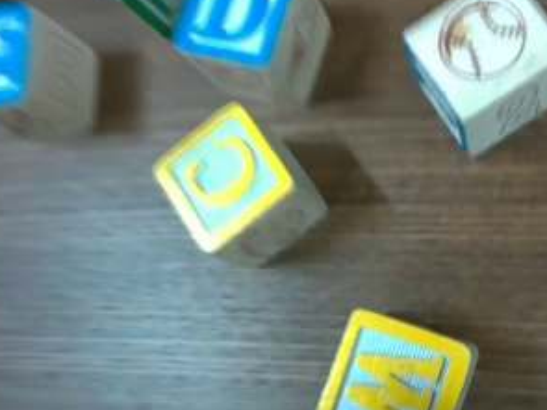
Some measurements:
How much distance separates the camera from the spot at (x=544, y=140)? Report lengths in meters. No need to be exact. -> 0.16 m
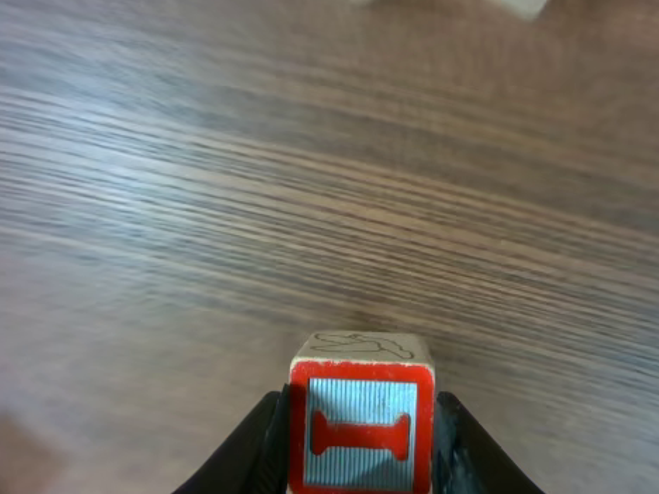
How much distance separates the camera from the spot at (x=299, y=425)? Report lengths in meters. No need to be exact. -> 0.09 m
